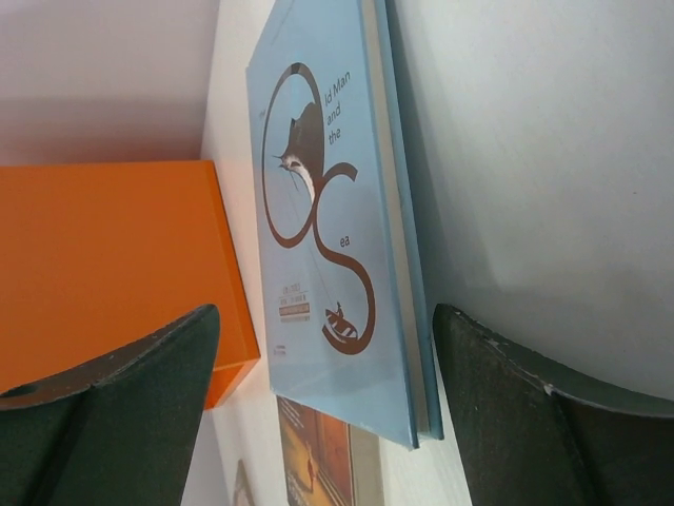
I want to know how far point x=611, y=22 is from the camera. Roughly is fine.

9 centimeters

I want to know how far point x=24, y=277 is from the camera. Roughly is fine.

36 centimeters

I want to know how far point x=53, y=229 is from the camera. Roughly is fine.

39 centimeters

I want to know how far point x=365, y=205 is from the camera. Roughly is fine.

14 centimeters

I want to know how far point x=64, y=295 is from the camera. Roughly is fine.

36 centimeters

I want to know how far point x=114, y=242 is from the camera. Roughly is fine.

40 centimeters

